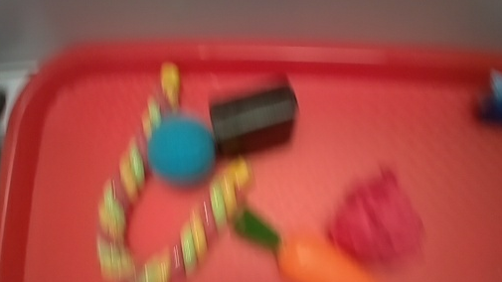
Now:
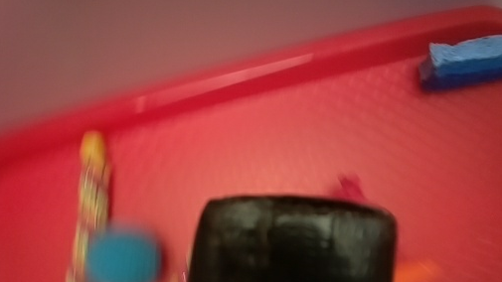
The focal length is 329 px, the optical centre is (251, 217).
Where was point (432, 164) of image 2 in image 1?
[470, 187]
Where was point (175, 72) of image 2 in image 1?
[262, 37]
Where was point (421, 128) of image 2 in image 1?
[468, 152]
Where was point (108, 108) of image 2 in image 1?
[194, 49]
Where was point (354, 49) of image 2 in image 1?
[426, 64]
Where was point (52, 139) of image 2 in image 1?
[134, 61]
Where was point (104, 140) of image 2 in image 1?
[179, 74]
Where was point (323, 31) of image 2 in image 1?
[403, 42]
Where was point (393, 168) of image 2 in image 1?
[432, 179]
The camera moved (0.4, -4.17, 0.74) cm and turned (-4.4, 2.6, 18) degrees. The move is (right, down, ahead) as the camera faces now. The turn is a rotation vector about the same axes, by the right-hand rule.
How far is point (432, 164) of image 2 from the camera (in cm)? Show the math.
In image 1: (470, 187)
Lens distortion: too large to triangulate
Estimated depth ≈ 19.4 cm
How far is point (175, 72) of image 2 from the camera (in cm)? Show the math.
In image 1: (262, 37)
Lens distortion: small
Corrected for the turn = (262, 37) rotated by (4.4, -2.6, -18) degrees = (184, 11)
Shift in y = 11 - 72 = -61 px
Pixels from centre = 11 - 217 = -206 px
Depth = (focal length * move down - pixels from centre * move ahead) / shift = (329 * (-4.17) - (-206) * 0.74) / (-61) = (-1371.93 - (-152.44)) / (-61) = -1219.49 / (-61) = 20.0 cm
